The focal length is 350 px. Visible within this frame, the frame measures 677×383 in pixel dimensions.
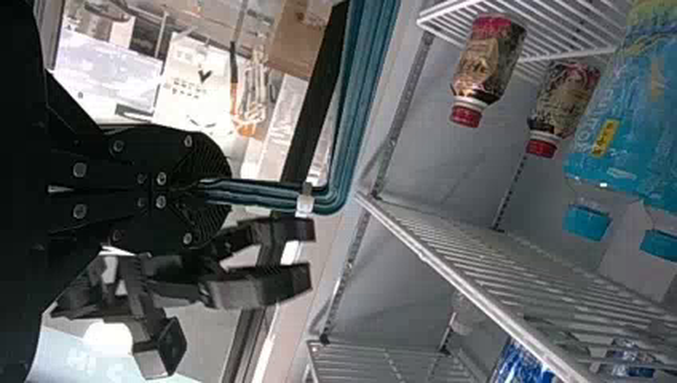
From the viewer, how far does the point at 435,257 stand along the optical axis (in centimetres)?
34.0

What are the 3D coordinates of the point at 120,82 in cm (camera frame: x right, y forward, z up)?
(-37.1, 58.4, 18.4)

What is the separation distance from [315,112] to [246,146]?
160mm

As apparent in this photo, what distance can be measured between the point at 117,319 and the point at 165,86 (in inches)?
15.85

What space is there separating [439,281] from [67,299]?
58.3 centimetres

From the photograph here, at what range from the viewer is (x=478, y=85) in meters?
0.412

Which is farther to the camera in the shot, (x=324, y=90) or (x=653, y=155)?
(x=324, y=90)

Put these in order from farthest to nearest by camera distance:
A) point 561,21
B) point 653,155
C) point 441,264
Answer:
point 561,21
point 441,264
point 653,155

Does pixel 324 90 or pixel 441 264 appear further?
pixel 324 90

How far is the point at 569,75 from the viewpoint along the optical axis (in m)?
0.453

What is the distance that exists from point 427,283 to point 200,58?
58.3 centimetres

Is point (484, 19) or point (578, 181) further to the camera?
point (484, 19)

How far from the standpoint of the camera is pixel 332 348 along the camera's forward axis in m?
0.622

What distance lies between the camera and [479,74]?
0.409 metres

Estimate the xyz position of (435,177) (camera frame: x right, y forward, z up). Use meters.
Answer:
(0.175, 0.627, 0.022)

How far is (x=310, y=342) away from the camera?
0.611 meters

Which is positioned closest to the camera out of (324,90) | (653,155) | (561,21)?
(653,155)

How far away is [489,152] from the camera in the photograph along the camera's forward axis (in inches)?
25.32

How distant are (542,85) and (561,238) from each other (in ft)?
0.857

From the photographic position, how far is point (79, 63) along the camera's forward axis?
0.573 m

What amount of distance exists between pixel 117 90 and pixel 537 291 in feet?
2.251

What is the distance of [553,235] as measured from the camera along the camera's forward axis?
589mm

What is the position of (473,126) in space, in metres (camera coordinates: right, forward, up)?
(0.171, 0.440, 0.080)
